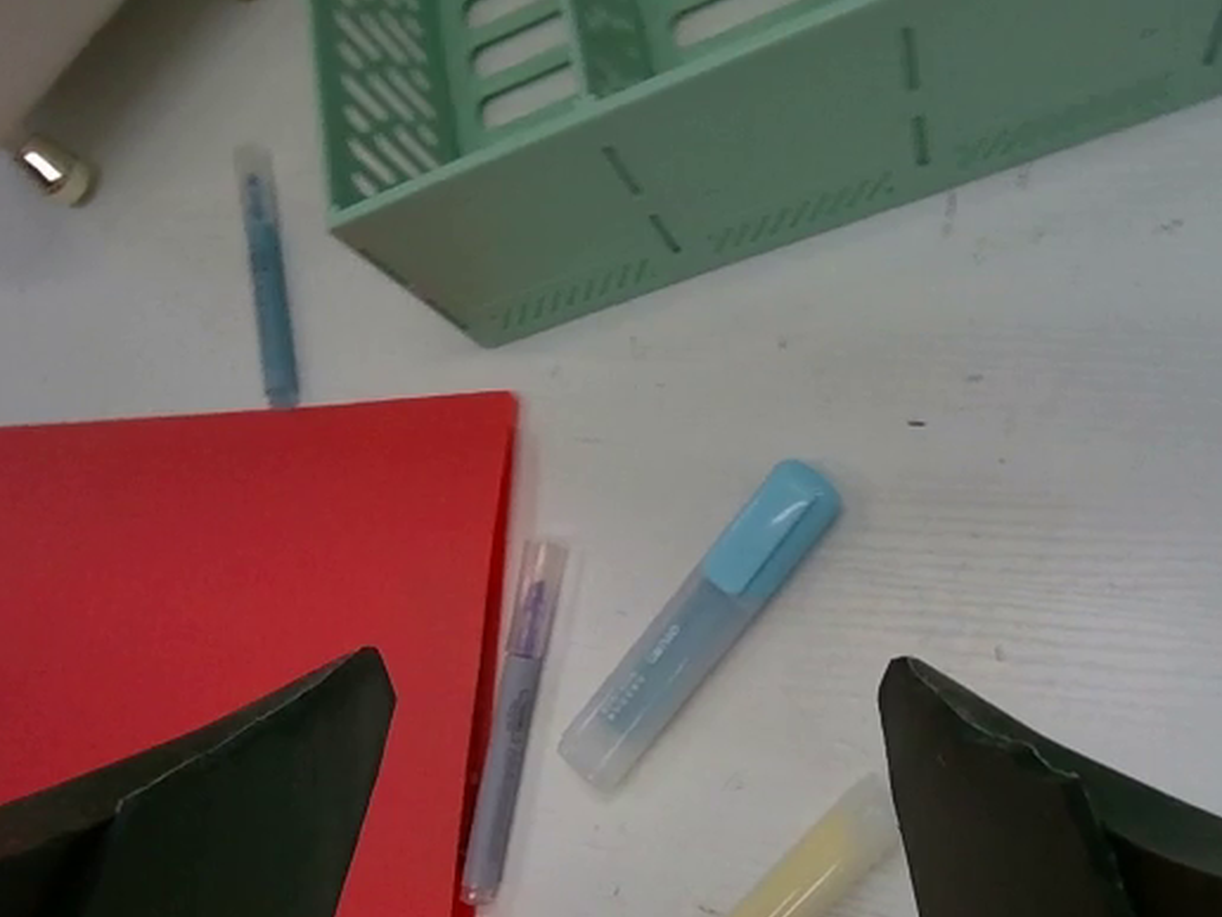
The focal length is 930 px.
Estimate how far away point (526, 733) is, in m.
0.31
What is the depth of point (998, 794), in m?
0.10
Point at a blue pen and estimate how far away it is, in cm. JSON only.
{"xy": [754, 558], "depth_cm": 27.8}
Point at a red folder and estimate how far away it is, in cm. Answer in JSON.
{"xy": [129, 576], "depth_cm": 37.4}
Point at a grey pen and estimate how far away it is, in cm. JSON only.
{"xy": [543, 560], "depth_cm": 31.9}
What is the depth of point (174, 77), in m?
0.42
